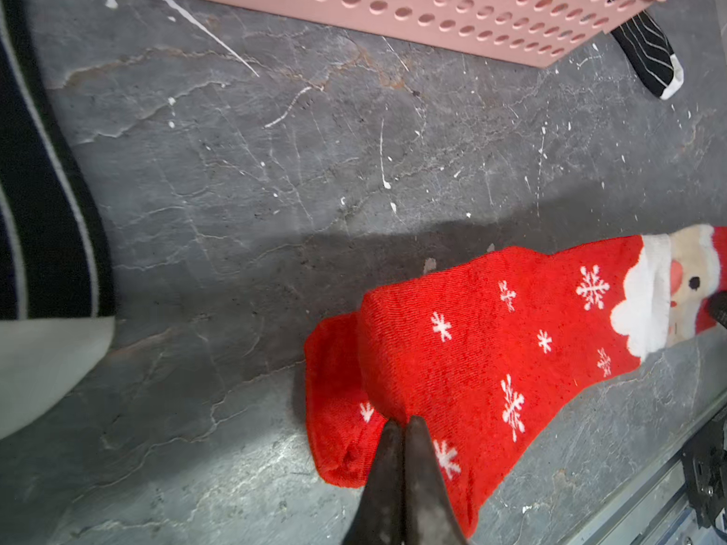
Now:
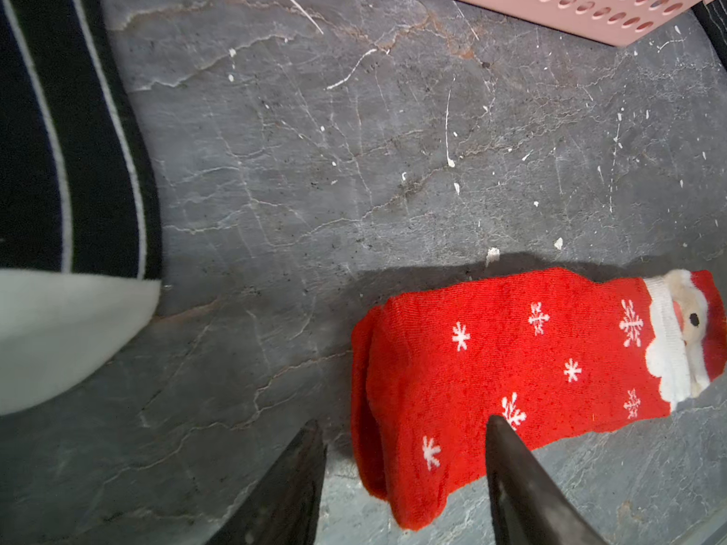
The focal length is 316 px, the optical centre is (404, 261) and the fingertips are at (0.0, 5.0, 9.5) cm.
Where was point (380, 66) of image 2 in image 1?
[315, 102]
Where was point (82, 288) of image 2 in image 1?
[37, 332]
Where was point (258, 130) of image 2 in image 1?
[201, 170]
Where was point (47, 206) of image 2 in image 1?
out of view
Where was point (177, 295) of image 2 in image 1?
[131, 327]
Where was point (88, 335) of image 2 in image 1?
[46, 373]
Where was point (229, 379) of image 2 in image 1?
[185, 398]
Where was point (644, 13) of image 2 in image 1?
[554, 42]
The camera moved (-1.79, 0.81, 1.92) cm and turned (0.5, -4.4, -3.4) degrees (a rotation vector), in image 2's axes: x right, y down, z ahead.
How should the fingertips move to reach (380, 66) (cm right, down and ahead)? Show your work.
Match in image 1: (315, 102)
Lens distortion: small
Corrected for the turn = (315, 102) rotated by (-0.5, 4.4, 3.4) degrees = (350, 104)
Shift in y = 104 - 66 = 38 px
Pixels from centre = 104 - 261 = -157 px
Depth = (focal length * move down - pixels from centre * move ahead) / shift = (316 * 0.81 - (-157) * 1.92) / 38 = (255.96 - (-301.44)) / 38 = 557.4 / 38 = 14.7 cm
Right of the camera ~ -1.1 cm
Down from the camera ~ -8.5 cm
Offset = (right, down, depth) - fingertips = (-1.1, -8.5, 14.7) - (0.0, 5.0, 9.5) = (-1.1, -13.5, 5.2) cm
Between the fingers? no
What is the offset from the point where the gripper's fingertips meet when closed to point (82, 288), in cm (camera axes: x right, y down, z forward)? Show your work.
Match in image 1: (37, 332)
Lens distortion: small, but non-square pixels can throw off triangulation
Depth by eye ~ 8.9 cm
Right of the camera = (x - centre x) * depth / focal length = (82 - 404) * 8.9 / 316 = -9.1 cm
Down from the camera = (y - centre y) * depth / focal length = (288 - 261) * 8.9 / 316 = 0.8 cm
Offset = (right, down, depth) - fingertips = (-9.1, 0.8, 8.9) - (0.0, 5.0, 9.5) = (-9.1, -4.2, -0.6) cm
Between the fingers? no
